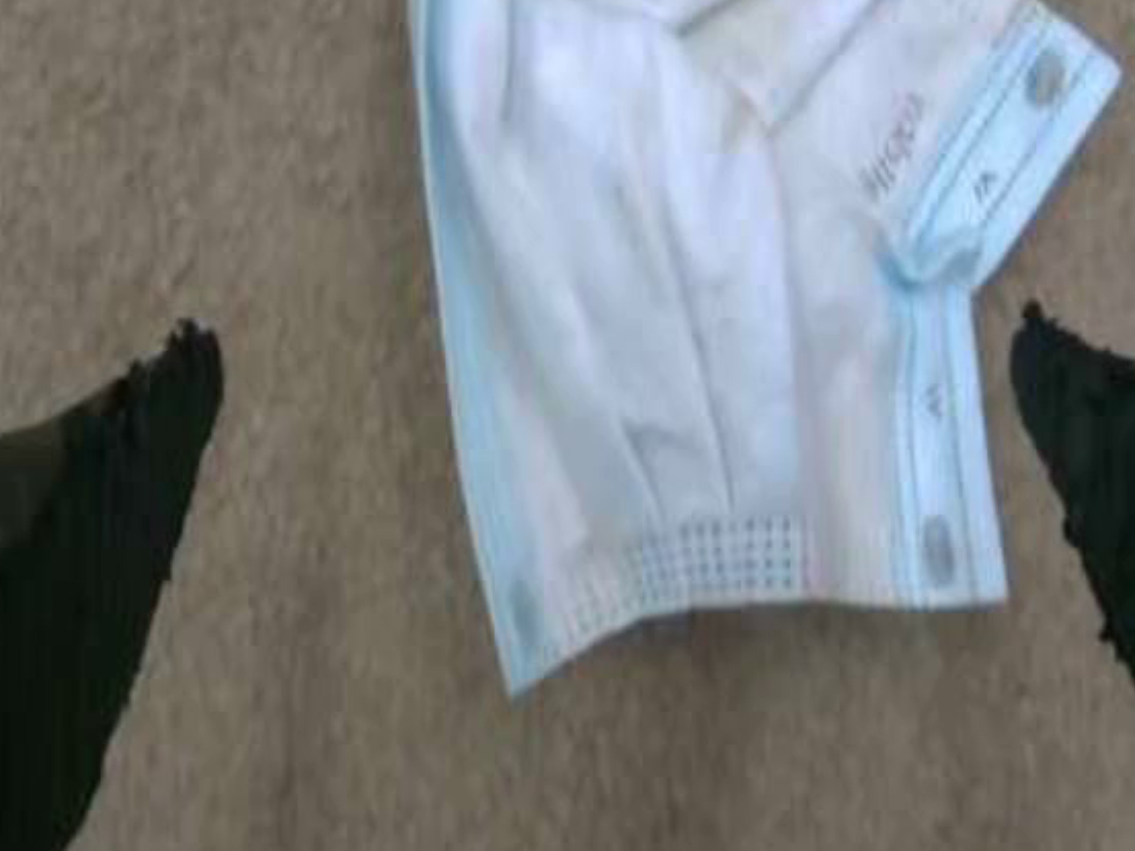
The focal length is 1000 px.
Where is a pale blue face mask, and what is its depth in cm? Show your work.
Position in the image: (707, 224)
Edge pixels: (425, 182), (1112, 97)
Size in the image = sqrt((1112 - 425)**2 + (182 - 97)**2) = 692 px
Physical size ~ 11.4 cm
Depth = focal length * physical size / size in the image = 1000 * 11.4 / 692 = 16.5 cm
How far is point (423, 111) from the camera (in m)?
0.148
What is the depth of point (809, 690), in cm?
16.1
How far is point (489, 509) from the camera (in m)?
0.145
